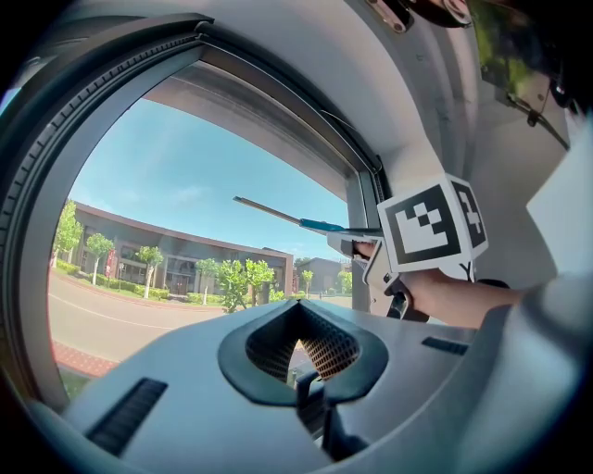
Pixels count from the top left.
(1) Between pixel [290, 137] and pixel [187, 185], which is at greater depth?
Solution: Pixel [290, 137].
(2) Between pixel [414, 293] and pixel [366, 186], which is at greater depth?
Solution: Pixel [366, 186].
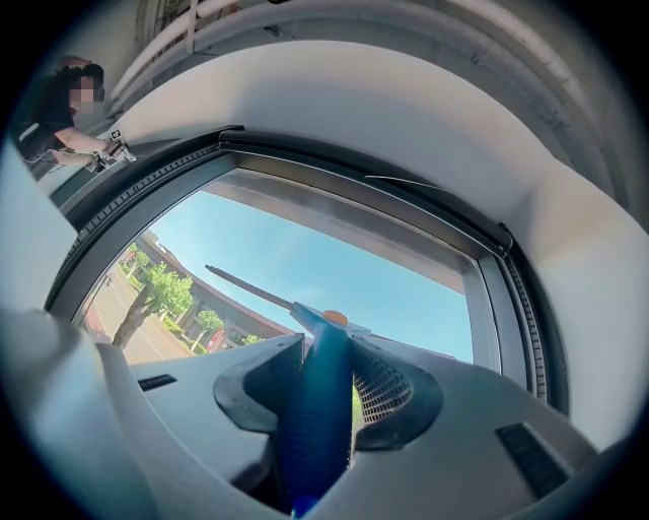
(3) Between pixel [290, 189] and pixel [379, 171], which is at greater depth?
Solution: Pixel [290, 189].
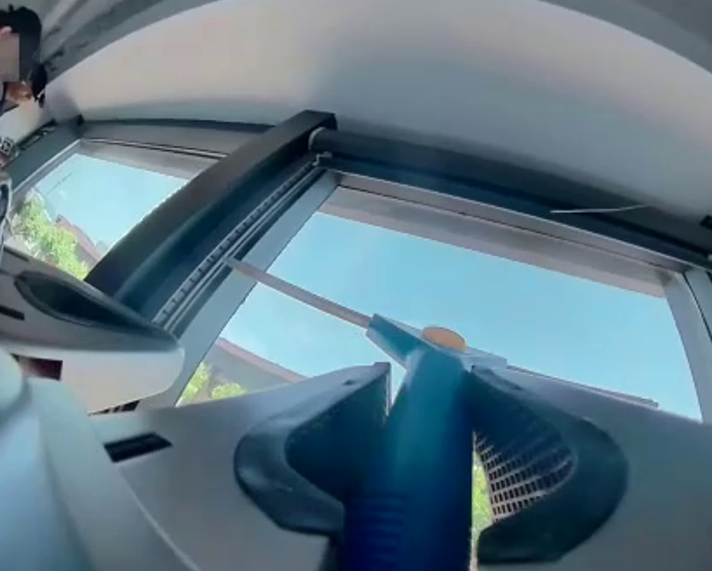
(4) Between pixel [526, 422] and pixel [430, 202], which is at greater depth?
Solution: Pixel [430, 202].
